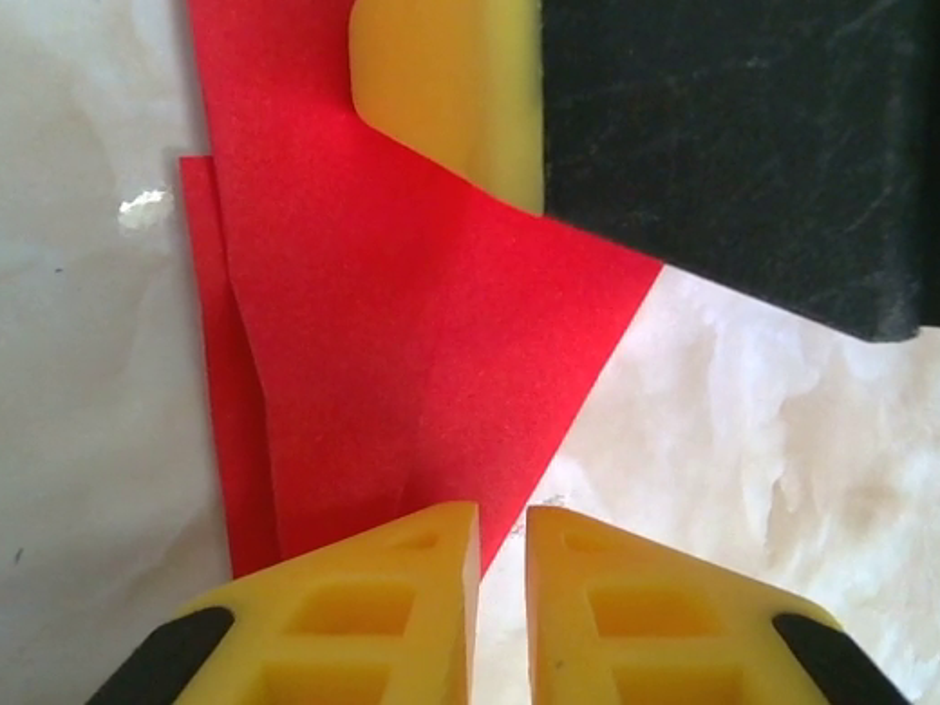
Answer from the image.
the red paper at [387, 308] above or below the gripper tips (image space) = above
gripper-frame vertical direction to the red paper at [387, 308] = up
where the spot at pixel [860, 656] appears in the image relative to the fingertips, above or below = below
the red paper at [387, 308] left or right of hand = left
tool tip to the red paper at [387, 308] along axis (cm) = 1.9
